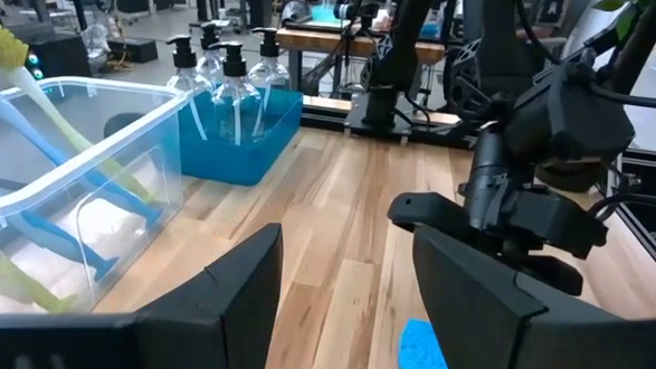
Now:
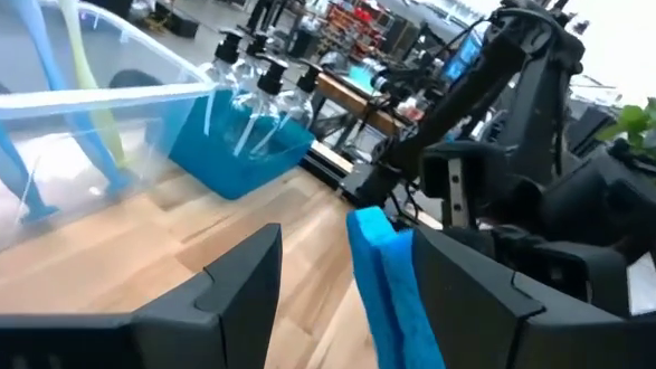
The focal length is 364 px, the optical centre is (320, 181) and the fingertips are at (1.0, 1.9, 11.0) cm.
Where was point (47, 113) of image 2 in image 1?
[63, 185]
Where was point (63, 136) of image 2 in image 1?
[88, 199]
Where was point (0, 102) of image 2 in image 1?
[22, 194]
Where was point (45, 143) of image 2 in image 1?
[78, 211]
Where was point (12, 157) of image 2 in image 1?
[58, 233]
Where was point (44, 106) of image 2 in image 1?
[57, 181]
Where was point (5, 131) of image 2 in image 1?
[42, 217]
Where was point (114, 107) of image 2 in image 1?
[113, 154]
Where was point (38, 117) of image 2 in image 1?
[60, 193]
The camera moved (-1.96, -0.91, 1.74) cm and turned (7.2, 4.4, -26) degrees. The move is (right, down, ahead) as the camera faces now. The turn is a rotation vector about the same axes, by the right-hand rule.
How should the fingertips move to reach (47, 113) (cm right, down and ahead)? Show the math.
In image 1: (63, 185)
Lens distortion: small
With the camera's turn undone = (63, 185) rotated by (-7.2, -4.4, 26) degrees = (38, 106)
Parallax in x = 38 − 47 = -9 px, too small to triangulate
Depth by eye ≈ 23.1 cm
Right of the camera ≈ -17.6 cm
Down from the camera ≈ -4.4 cm
Offset = (right, down, depth) − fingertips = (-17.6, -4.4, 23.1) − (1.0, 1.9, 11.0) = (-18.6, -6.3, 12.1) cm
Between the fingers? no
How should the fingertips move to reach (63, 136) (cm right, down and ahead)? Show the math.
In image 1: (88, 199)
Lens distortion: small, but the parallax is too slight for a reliable depth
Depth by eye ≈ 27.3 cm
Right of the camera ≈ -19.6 cm
Down from the camera ≈ -3.4 cm
Offset = (right, down, depth) − fingertips = (-19.6, -3.4, 27.3) − (1.0, 1.9, 11.0) = (-20.6, -5.3, 16.3) cm
Between the fingers? no
